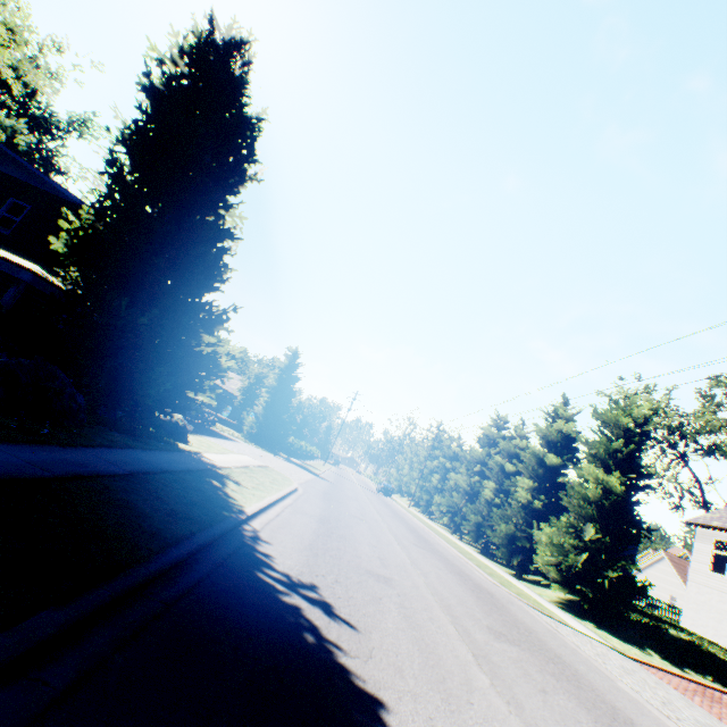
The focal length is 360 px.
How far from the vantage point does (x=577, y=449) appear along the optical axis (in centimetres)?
2336

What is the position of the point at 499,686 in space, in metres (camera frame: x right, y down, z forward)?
(1.86, 4.42, 4.97)

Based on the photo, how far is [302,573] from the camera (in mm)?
5875

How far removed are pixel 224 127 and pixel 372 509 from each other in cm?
1996

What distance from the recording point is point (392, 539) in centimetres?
1385

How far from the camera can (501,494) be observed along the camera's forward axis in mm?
26828

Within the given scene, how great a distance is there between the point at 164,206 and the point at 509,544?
949 inches

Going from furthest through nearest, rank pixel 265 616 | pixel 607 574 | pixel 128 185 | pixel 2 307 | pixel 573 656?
pixel 607 574 → pixel 128 185 → pixel 2 307 → pixel 573 656 → pixel 265 616

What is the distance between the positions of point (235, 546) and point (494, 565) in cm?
2076

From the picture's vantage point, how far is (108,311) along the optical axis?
981cm

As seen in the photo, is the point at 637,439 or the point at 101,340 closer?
the point at 101,340

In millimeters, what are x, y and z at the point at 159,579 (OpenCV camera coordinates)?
(-2124, 2255, 3787)

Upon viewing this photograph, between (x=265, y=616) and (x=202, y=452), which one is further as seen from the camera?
(x=202, y=452)

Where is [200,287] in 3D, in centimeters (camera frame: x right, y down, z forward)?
(-556, -258, 1240)

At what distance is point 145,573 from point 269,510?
5.96m

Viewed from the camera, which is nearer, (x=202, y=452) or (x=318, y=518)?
(x=318, y=518)

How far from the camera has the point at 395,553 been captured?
1117cm

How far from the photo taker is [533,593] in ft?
53.9

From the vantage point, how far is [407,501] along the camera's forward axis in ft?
187

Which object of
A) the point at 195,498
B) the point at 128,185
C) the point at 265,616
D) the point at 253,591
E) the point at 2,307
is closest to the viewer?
the point at 265,616

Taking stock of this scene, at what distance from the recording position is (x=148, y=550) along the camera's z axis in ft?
13.2

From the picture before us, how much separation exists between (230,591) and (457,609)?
5904 mm

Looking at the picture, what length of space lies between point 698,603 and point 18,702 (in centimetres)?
3083
